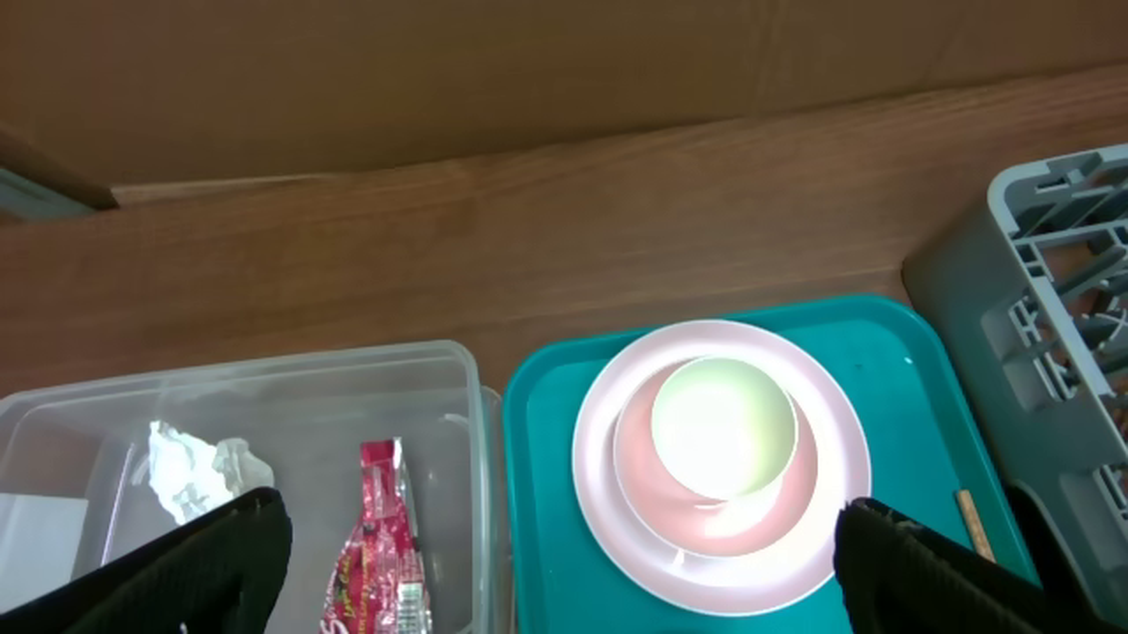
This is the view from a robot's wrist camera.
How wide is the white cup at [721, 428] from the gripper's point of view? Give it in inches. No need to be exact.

About 3 inches, judging by the image.

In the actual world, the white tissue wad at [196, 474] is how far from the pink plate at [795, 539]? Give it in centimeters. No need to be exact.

My estimate is 38 centimeters.

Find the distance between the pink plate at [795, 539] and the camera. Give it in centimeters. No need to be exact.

Estimated at 34 centimeters.

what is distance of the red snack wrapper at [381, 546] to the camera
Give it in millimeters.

The camera is 365 millimeters from the red snack wrapper at [381, 546].

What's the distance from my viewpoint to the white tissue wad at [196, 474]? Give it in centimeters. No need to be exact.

About 36 centimeters.

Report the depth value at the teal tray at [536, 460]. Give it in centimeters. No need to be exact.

The teal tray at [536, 460] sits about 40 centimeters away.

